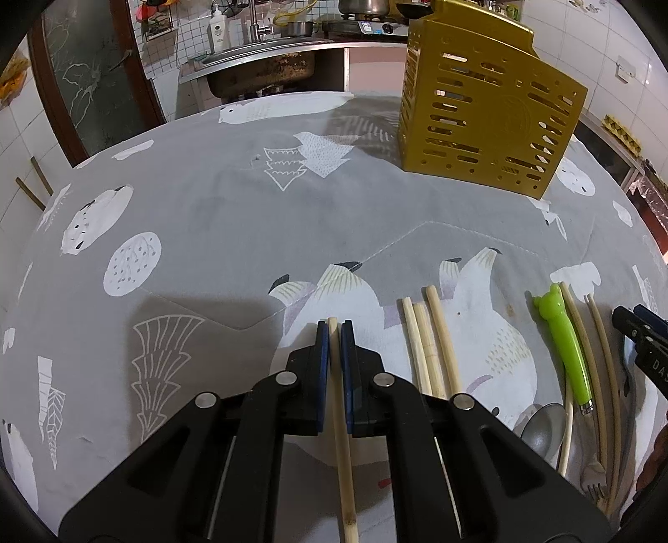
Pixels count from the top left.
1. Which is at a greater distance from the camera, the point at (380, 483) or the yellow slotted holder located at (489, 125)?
The more distant is the yellow slotted holder located at (489, 125).
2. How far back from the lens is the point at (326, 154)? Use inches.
About 8.3 in.
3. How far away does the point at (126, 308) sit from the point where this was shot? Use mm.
Close to 131 mm.
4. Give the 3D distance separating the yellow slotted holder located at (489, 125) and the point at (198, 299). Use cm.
23.7 cm or so.
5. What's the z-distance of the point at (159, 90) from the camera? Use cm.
Roughly 86.4 cm.
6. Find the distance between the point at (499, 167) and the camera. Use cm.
Somewhere near 17.7 cm.
